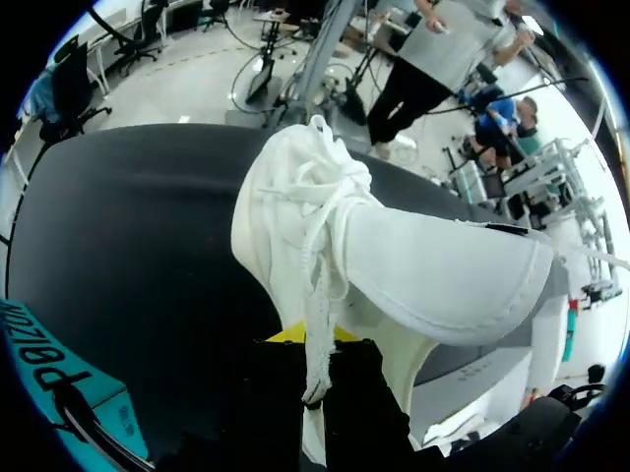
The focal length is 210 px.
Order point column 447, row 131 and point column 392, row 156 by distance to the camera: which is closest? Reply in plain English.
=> Point column 392, row 156 is closer.
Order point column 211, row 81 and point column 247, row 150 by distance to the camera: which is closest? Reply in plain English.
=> Point column 247, row 150 is closer.
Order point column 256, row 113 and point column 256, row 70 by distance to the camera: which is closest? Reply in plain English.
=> Point column 256, row 113 is closer.
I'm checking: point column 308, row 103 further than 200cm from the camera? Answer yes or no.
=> no
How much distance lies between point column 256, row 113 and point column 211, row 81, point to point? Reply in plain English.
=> Somewhere around 114.0cm.
